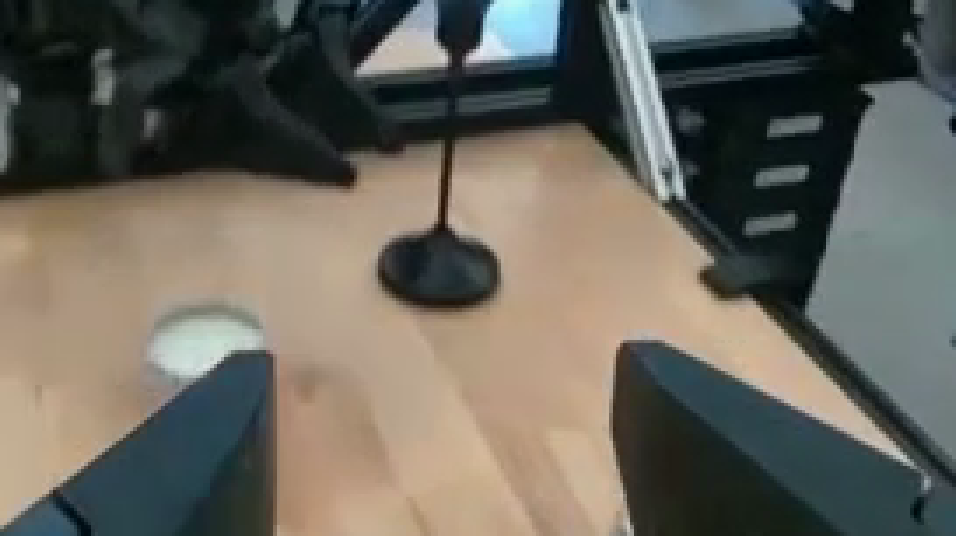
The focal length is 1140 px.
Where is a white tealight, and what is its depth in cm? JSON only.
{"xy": [208, 327], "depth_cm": 55.1}
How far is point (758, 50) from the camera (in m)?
0.876
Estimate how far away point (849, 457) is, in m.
0.079
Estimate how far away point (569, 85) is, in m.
0.799
